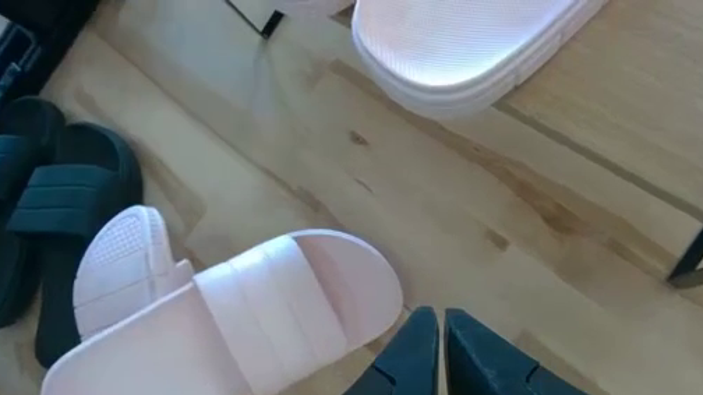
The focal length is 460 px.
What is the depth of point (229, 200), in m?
0.416
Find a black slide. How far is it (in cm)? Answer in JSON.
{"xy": [81, 189], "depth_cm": 41.5}
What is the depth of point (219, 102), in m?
0.437
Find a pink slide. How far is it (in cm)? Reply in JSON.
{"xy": [292, 304], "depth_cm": 30.3}
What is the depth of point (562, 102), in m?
0.193
